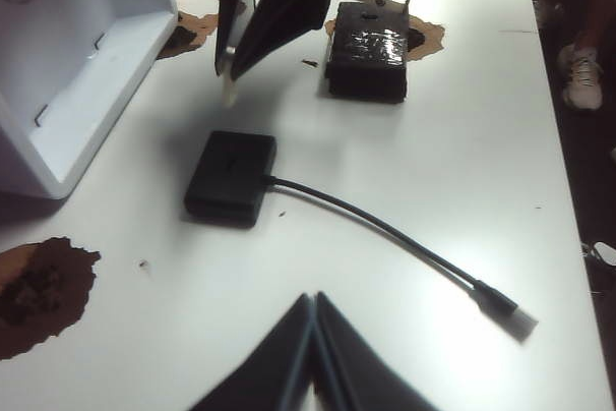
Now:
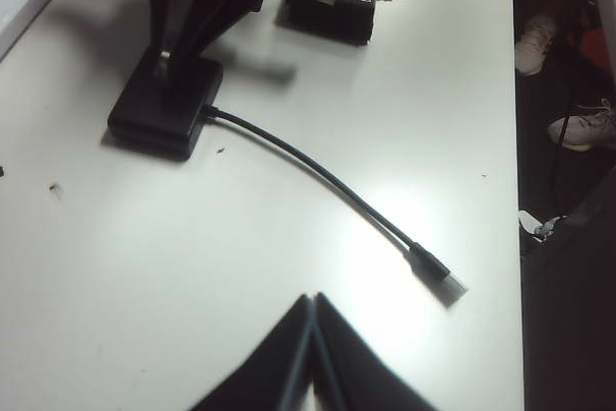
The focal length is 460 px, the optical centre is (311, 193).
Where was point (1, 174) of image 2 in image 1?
[98, 258]
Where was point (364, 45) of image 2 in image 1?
[401, 102]
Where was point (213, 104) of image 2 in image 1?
[271, 173]
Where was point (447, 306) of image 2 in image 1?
[521, 340]
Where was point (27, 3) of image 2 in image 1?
[110, 111]
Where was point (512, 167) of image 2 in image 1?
[566, 196]
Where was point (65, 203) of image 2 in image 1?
[153, 277]
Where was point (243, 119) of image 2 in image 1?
[299, 183]
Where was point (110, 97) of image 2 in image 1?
[184, 180]
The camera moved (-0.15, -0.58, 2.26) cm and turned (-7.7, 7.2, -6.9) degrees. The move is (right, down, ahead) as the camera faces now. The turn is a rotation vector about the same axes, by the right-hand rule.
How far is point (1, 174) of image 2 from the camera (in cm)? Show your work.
Same point in image 1: (98, 258)
Lens distortion: small
With the camera's turn undone = (98, 258) rotated by (7.7, -7.2, 6.9) degrees = (22, 167)
Shift in x = 22 - 1 = 21 px
Pixels from centre = 22 - 311 = -289 px
Depth = (focal length · move right - pixels from centre · move ahead) / shift = (460 · (-0.15) - (-289) · 2.26) / 21 = (-69 - (-653.14)) / 21 = 584.14 / 21 = 27.8 cm
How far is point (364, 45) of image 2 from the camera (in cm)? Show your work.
Same point in image 1: (401, 102)
Lens distortion: small
With the camera's turn undone = (401, 102) rotated by (7.7, -7.2, 6.9) degrees = (358, 46)
Shift in x = 358 - 364 = -6 px, too small to triangulate
Depth ≈ 36.0 cm
